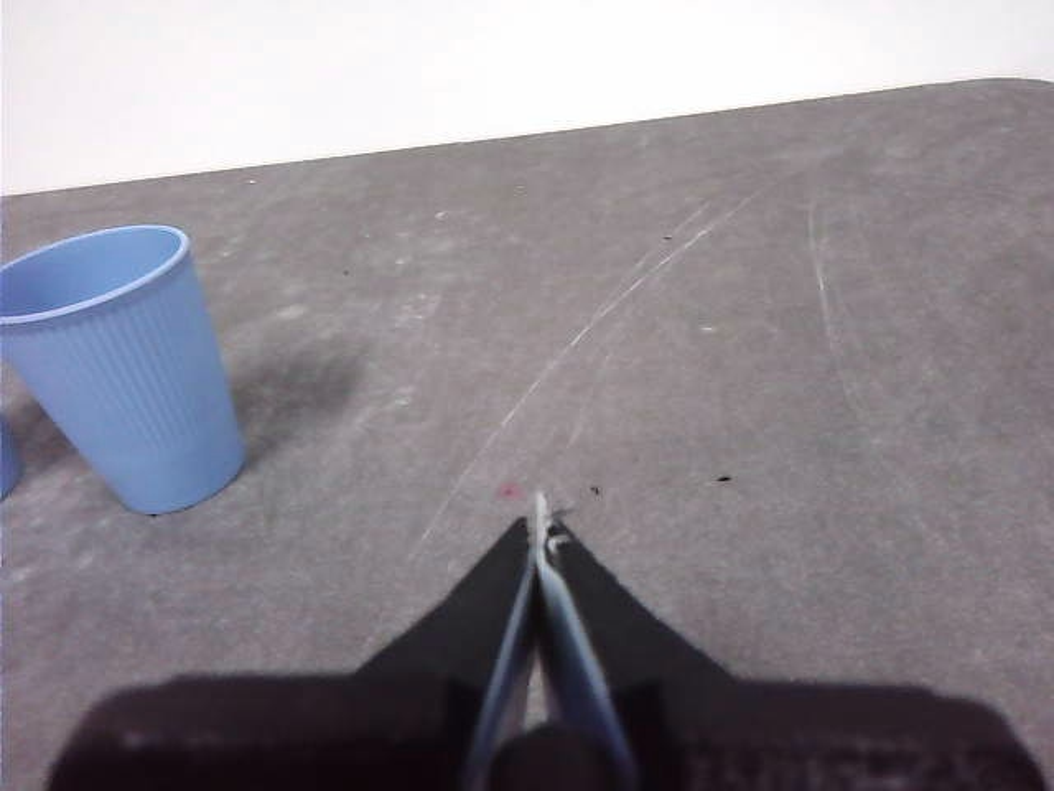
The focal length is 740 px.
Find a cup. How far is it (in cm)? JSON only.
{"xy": [124, 373], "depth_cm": 28.0}
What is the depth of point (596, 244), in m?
0.497
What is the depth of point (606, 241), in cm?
50.0
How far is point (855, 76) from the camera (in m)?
0.687
